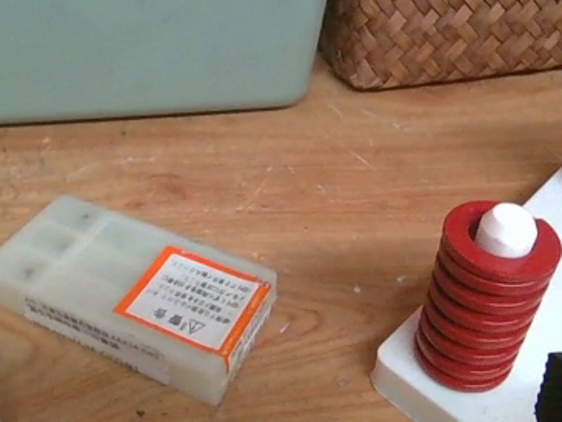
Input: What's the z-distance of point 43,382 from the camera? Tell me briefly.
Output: Depth: 19.6 cm.
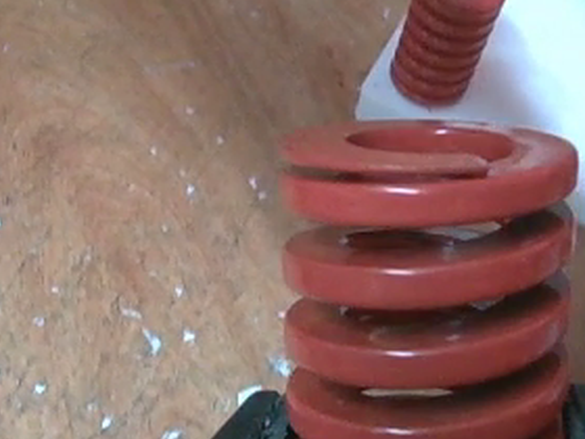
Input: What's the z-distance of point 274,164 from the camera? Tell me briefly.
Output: Depth: 28.6 cm.
